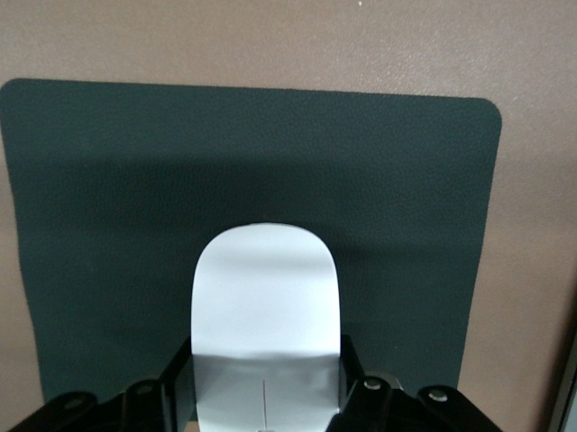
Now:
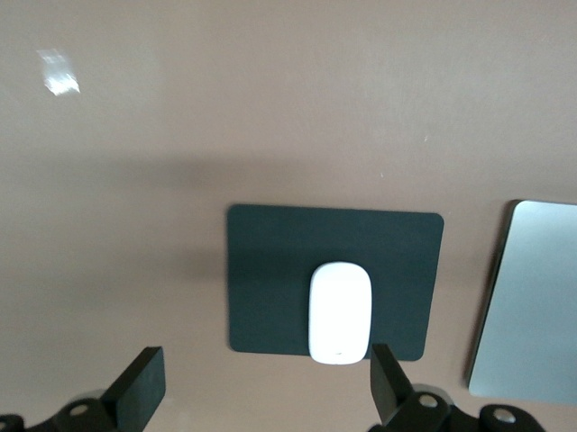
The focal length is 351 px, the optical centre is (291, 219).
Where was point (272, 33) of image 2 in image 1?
out of view
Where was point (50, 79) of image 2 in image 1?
out of view
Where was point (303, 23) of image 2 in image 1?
out of view
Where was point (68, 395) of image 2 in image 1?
out of view
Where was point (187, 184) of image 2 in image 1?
out of view
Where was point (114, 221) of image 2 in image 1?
out of view
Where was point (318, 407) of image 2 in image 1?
out of view
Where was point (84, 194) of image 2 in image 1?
out of view
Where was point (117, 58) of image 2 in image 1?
out of view
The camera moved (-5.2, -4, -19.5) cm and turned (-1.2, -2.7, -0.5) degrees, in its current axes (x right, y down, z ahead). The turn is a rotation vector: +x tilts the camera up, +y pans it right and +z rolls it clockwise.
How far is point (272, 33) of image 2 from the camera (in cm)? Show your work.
In image 1: out of view, so can't triangulate
Depth by eye: about 29.3 cm
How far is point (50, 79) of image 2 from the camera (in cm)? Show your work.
In image 1: out of view, so can't triangulate
Depth by eye: about 30.8 cm
